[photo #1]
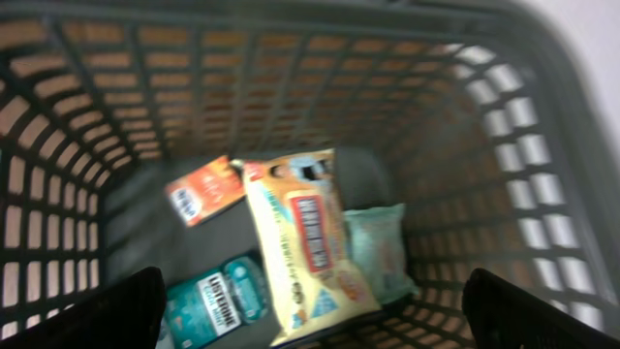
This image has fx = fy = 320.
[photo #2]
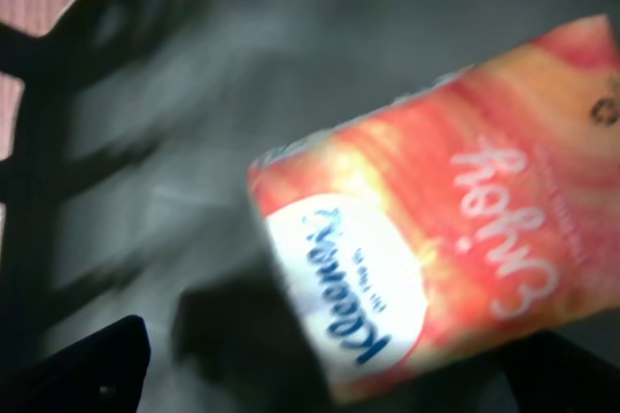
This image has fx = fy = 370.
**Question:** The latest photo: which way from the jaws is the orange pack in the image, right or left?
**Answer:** Right.

